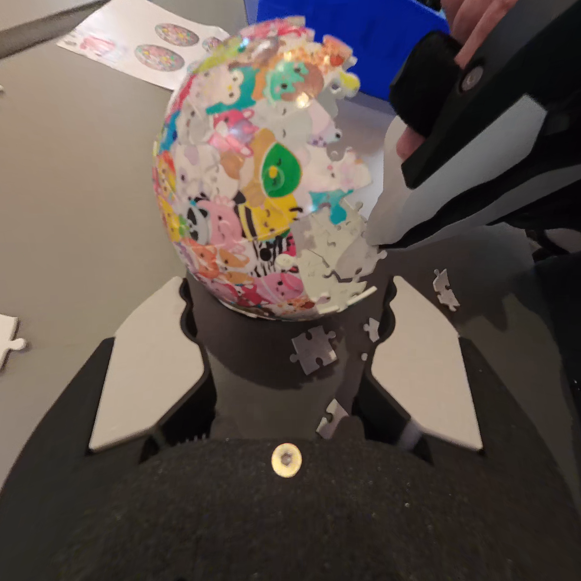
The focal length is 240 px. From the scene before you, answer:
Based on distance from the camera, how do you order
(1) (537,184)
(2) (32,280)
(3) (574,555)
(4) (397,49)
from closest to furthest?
(3) (574,555) < (1) (537,184) < (2) (32,280) < (4) (397,49)

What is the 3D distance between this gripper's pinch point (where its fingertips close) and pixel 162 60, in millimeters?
283

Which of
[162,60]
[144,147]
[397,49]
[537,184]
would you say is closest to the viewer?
[537,184]

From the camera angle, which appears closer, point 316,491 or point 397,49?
point 316,491

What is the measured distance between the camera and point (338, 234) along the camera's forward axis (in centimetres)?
9.0

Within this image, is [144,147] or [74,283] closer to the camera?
[74,283]

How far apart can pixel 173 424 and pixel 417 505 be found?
2.18 inches

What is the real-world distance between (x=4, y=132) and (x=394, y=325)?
0.272 m

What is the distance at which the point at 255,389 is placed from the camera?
150 millimetres

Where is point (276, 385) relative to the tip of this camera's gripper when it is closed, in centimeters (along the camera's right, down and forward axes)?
(-0.8, 7.0, 1.2)

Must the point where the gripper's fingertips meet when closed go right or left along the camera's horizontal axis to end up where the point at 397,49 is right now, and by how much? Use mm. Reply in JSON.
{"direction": "right", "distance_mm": 144}

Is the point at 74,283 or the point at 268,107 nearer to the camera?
the point at 268,107

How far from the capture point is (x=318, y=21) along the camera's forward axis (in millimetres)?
290

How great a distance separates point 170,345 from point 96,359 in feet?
0.070

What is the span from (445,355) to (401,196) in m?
0.072

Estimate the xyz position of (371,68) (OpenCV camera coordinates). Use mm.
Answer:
(115, -314, 344)

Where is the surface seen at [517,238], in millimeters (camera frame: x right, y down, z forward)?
(319, -73, 342)

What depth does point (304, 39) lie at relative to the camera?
0.079 meters

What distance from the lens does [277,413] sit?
148 mm

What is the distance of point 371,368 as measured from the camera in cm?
7.3

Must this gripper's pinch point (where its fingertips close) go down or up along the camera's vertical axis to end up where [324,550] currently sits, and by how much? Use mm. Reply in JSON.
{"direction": "down", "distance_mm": 51}

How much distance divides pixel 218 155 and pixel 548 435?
0.327 meters

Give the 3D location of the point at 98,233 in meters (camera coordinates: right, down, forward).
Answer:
(-0.124, -0.037, 0.158)

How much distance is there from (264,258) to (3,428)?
5.55 inches

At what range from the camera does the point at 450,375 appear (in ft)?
0.231

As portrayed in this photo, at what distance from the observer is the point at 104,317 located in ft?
0.458

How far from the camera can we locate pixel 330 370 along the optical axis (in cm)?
17.1
